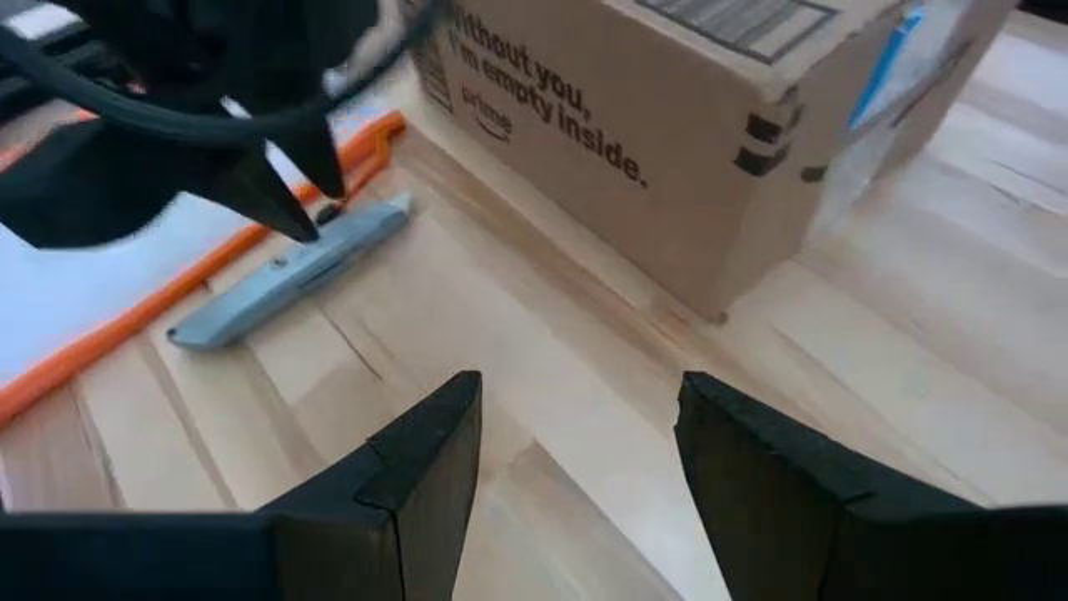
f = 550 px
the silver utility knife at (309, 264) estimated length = 16 centimeters
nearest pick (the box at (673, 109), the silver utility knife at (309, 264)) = the box
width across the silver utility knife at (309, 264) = 3 centimeters
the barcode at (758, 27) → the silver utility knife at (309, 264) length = 26 centimeters
